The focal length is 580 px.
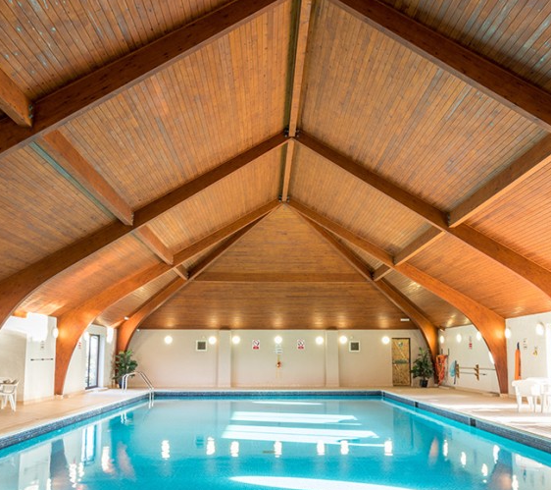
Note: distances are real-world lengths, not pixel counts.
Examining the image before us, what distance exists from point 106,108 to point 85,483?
160 inches

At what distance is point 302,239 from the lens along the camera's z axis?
14.7 meters

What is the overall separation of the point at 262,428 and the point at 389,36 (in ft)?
22.6

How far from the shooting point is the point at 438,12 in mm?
5565

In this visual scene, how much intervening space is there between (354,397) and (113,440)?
910cm

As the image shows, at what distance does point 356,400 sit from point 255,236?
5500 mm

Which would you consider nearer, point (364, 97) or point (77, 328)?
point (364, 97)

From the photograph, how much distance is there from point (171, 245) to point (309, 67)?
627 cm

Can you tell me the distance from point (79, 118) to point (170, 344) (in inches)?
489

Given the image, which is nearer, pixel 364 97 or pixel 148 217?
pixel 364 97

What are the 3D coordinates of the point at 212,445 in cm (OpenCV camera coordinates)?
(-93, 296, 834)

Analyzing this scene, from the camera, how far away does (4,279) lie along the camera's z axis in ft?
31.3

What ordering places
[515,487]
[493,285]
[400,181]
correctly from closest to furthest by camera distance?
[515,487] → [400,181] → [493,285]

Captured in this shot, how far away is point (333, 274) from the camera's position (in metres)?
16.1

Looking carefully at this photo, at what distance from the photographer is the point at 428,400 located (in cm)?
1289

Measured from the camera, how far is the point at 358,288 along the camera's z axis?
54.4 ft

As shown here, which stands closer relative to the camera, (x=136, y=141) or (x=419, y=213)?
(x=136, y=141)

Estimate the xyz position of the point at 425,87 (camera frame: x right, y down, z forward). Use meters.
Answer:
(1.74, -1.80, 6.82)

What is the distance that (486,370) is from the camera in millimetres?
14607

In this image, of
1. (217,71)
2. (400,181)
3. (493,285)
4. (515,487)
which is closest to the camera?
(515,487)

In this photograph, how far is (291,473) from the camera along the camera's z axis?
6341 millimetres

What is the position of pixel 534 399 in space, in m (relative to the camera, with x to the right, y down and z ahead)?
(4.88, 2.90, 10.62)

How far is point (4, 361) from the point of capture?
11558 mm
